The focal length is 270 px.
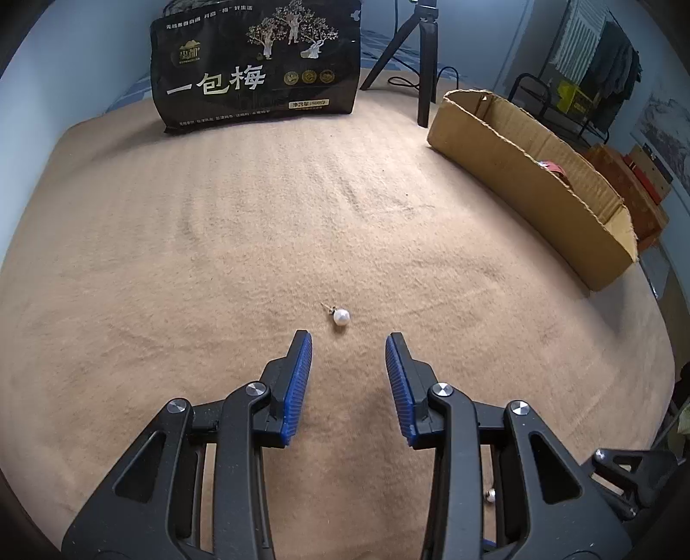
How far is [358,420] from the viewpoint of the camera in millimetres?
119

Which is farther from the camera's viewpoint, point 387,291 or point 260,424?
point 387,291

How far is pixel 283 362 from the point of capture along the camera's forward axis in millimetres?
95

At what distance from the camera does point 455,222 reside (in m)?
0.199

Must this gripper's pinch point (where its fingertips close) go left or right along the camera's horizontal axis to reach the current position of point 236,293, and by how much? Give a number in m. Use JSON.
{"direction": "left", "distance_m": 0.064}

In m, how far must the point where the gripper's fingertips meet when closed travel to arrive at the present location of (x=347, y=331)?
0.013

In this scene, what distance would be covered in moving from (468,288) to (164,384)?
0.198 m

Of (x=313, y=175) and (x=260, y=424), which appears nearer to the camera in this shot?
(x=260, y=424)

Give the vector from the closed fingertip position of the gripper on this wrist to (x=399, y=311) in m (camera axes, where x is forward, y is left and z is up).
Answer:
(0.022, -0.031, 0.012)

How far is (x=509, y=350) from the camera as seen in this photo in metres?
0.147

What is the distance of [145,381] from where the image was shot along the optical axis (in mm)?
109

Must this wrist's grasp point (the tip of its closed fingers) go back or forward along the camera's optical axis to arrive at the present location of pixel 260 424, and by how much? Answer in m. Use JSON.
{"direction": "back", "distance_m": 0.063}

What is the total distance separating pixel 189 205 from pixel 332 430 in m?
0.184

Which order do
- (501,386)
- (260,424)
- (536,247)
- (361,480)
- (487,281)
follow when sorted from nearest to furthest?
(260,424), (361,480), (501,386), (487,281), (536,247)

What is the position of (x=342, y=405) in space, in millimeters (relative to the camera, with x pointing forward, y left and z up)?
(122, 2, -67)

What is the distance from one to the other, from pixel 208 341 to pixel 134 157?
24.4 centimetres

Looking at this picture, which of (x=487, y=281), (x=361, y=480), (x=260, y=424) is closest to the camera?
(x=260, y=424)

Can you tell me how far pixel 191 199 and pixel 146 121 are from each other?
23.1cm

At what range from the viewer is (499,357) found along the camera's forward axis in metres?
0.143

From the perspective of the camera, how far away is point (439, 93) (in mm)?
390

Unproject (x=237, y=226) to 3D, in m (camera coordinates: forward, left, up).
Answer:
(0.171, 0.074, 0.031)

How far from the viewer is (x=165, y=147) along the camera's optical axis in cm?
21.5

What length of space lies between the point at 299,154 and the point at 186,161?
11.1 centimetres

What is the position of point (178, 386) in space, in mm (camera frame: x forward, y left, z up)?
(113, 90, -61)

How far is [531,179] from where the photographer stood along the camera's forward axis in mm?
184

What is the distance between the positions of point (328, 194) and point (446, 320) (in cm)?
12.4

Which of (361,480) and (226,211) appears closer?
(361,480)
